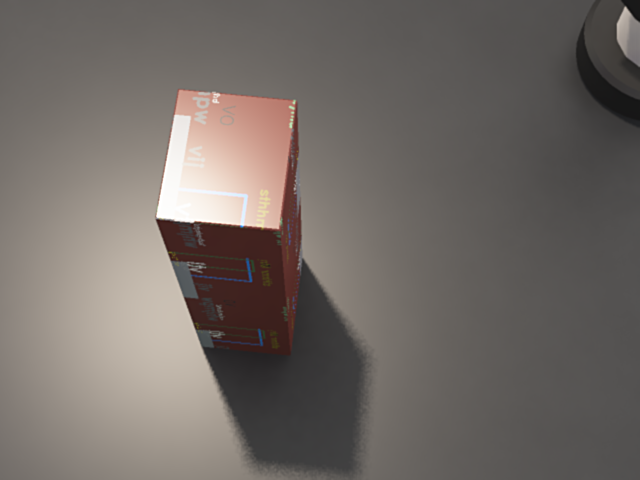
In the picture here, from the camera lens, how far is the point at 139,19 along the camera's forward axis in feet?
2.70

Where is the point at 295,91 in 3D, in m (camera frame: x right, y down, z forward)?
(-0.018, -0.109, 0.800)

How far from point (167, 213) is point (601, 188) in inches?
14.64

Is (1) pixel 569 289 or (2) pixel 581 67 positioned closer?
(1) pixel 569 289

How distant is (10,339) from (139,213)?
0.402ft

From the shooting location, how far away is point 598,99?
0.79 metres

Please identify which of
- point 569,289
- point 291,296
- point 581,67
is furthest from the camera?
point 581,67

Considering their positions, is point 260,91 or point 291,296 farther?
point 260,91

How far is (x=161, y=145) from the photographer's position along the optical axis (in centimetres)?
78.4

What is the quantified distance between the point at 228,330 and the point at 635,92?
0.33 m

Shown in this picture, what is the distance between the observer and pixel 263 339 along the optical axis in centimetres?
69.6

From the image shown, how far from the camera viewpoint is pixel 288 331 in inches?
26.52

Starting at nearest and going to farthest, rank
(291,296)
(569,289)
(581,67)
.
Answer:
1. (291,296)
2. (569,289)
3. (581,67)

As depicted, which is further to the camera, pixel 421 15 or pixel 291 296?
pixel 421 15

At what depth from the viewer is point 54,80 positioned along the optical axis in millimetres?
803

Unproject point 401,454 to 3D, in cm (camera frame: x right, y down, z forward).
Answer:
(5.3, 13.9, 70.3)

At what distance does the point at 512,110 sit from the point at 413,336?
0.19 metres

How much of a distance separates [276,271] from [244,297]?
0.05 meters

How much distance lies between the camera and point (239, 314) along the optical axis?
0.65m

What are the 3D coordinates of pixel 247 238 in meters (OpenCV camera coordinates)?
(-0.036, -0.001, 0.532)

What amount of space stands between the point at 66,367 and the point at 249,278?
0.20 m

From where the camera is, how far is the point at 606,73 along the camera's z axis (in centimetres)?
76.8

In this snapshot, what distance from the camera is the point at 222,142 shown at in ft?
1.75
